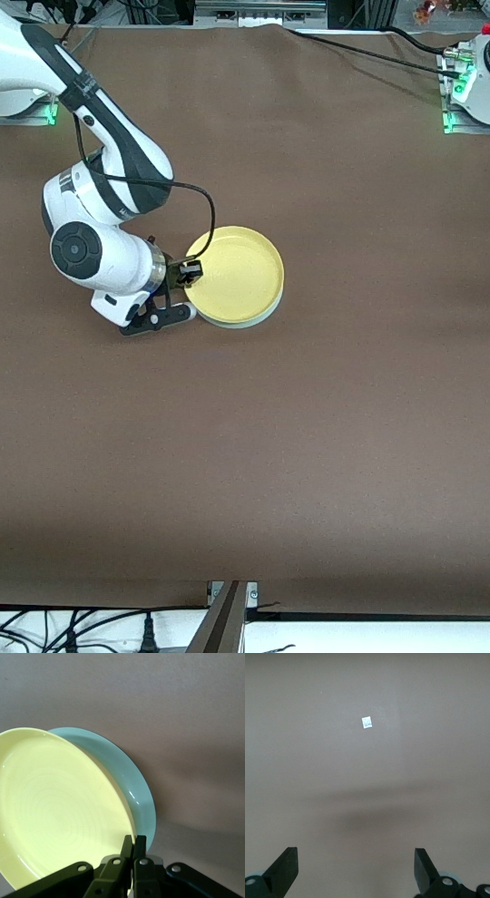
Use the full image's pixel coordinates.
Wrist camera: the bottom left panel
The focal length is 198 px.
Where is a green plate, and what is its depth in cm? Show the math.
Pixel: (133, 785)
Edges: (75, 727), (156, 824)
Apparent size = sqrt((156 - 75)^2 + (824 - 727)^2) = 126 px
Actual size ≈ 12.4 cm
Distance from the camera = focal length * actual size / apparent size = 198 * 12.4 / 126 = 19.5 cm
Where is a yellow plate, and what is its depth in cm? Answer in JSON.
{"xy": [51, 805], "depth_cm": 19.1}
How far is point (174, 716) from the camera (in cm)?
16.3
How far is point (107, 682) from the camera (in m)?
0.17
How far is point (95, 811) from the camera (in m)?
0.18
